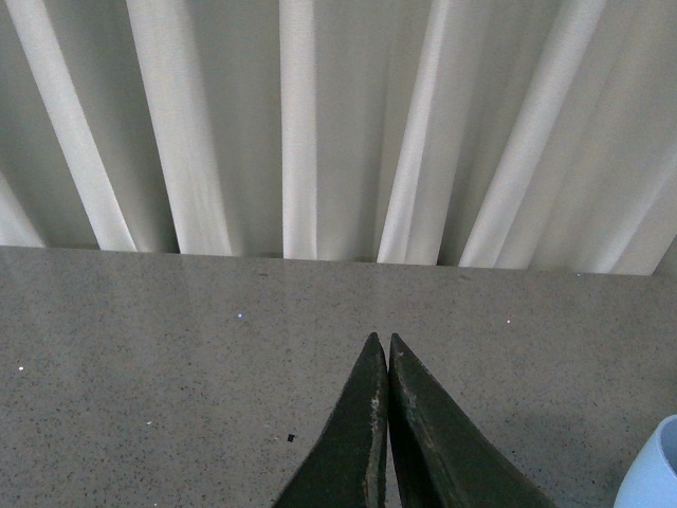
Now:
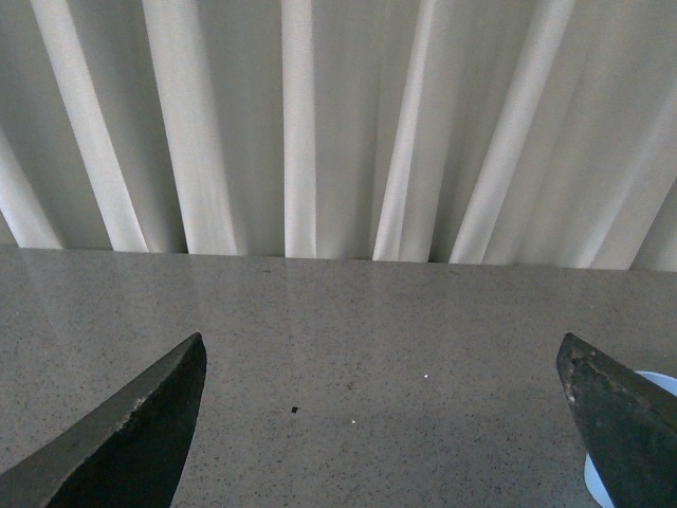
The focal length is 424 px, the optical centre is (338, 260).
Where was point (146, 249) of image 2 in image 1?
[134, 248]
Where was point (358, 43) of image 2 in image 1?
[364, 26]
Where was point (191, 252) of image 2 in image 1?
[183, 252]
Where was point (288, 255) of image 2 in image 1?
[286, 256]
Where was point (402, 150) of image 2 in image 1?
[411, 146]
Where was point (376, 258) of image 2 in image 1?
[380, 260]
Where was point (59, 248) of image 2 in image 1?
[42, 246]
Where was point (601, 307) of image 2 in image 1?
[623, 318]
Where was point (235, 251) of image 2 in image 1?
[229, 251]
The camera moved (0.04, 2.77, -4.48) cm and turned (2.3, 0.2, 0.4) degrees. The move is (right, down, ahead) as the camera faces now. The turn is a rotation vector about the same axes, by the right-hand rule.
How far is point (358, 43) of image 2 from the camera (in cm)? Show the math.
Match in image 1: (364, 26)
Lens distortion: small
Without the rotation = (364, 26) rotated by (-2.3, -0.2, -0.4) degrees = (360, 48)
Parallax in y = 48 - 43 = 5 px, too small to triangulate
Estimated depth ~ 49.2 cm
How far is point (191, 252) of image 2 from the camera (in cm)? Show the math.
Match in image 1: (183, 252)
Lens distortion: small
Without the rotation = (183, 252) rotated by (-2.3, -0.2, -0.4) degrees = (181, 270)
Parallax in y = 270 - 252 = 18 px
Pixels from centre = 270 - 260 = 10 px
Depth = (focal length * move down - pixels from centre * move ahead) / parallax = (424 * 2.77 - 10 * (-4.48)) / 18 = (1174.48 - (-44.8)) / 18 = 1219.28 / 18 = 67.7 cm
